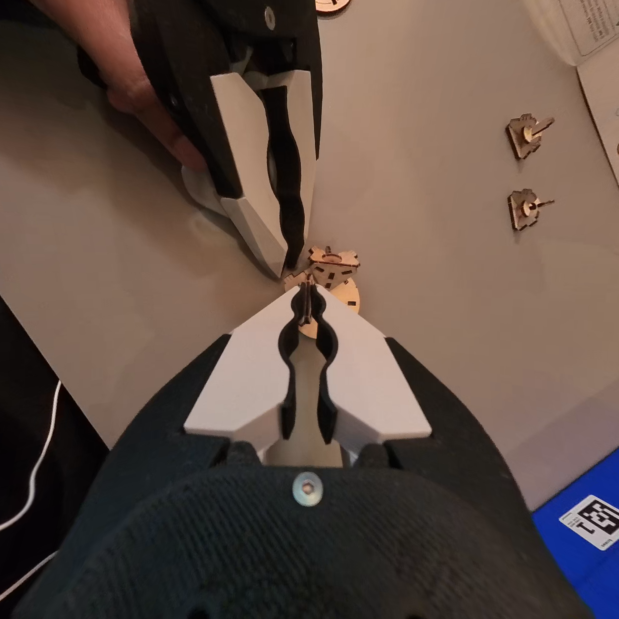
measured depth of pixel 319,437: 19.4 cm.
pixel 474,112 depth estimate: 20.6 cm.
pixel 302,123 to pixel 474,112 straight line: 16.6 cm.
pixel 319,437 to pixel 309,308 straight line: 11.1 cm.
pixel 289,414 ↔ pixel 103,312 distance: 15.3 cm.
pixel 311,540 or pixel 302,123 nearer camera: Pixel 311,540.
